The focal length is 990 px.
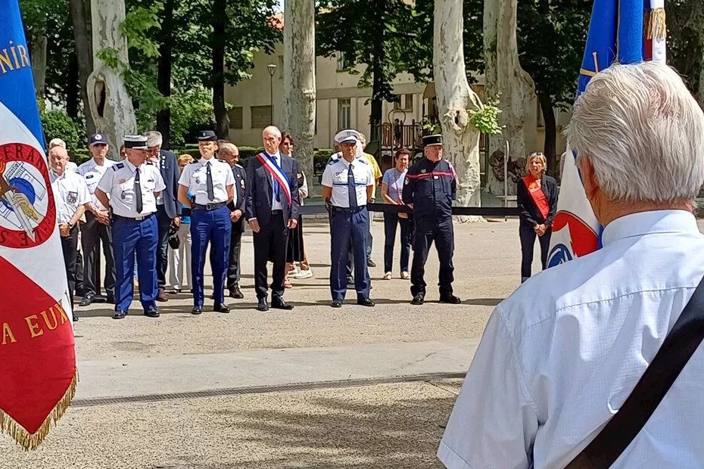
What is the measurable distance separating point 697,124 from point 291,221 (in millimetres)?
10742

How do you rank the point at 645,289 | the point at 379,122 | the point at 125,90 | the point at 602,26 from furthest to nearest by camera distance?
1. the point at 379,122
2. the point at 125,90
3. the point at 602,26
4. the point at 645,289

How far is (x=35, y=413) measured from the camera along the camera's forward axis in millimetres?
3945

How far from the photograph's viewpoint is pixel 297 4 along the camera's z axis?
22.4m

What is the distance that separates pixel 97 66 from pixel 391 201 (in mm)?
7000

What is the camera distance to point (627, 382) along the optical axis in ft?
6.14

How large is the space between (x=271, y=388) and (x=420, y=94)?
154ft

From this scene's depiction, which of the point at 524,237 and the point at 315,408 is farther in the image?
the point at 524,237

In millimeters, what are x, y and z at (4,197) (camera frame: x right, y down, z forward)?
(-1460, -154, 4103)

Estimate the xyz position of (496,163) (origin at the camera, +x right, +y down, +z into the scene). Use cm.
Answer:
(419, -207, 2894)

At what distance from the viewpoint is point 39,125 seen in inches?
172

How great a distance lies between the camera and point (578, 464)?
6.27ft

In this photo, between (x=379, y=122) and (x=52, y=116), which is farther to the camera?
(x=379, y=122)

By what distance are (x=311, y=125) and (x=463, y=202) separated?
4.02m

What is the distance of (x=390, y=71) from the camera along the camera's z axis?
39929 mm

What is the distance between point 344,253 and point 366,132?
44.9m

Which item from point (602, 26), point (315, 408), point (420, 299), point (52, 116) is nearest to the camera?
point (602, 26)

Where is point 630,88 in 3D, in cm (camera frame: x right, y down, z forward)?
(55, -29, 200)

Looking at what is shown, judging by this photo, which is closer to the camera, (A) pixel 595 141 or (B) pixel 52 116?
(A) pixel 595 141

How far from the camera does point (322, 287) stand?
47.5 feet

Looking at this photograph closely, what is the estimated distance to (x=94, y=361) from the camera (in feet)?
29.6

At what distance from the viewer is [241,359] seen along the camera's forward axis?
909cm

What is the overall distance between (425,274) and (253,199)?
4.11 meters
